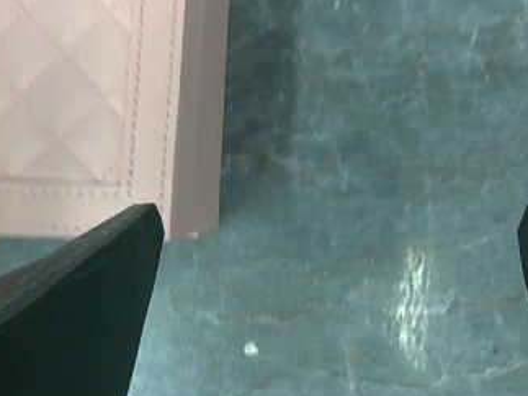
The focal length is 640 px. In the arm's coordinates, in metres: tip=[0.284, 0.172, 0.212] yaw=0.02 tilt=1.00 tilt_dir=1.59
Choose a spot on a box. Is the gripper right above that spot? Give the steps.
Box: at (5, 13)
Spot straight below the gripper: (342, 217)
Error right in the picture ≈ -0.131 m
Error up in the picture ≈ 0.080 m
Picture right, in the arm's axes = (cos(yaw), sin(yaw)) = (cos(0.02), sin(0.02)) = (1.000, 0.020)
Picture up, in the arm's axes = (-sin(yaw), cos(yaw)) = (-0.020, 1.000)
Move = error right × picture right + error up × picture up = -0.131 × (1.000, 0.020) + 0.080 × (-0.020, 1.000) = (-0.133, 0.077) m
New position = tip + move = (0.284, 0.172) + (-0.133, 0.077) = (0.151, 0.249) m
Distance to move = √((-0.133)² + 0.077²) = 0.154 m
Lined up (within 0.02 m)? 0.154 ≥ 0.02, so no
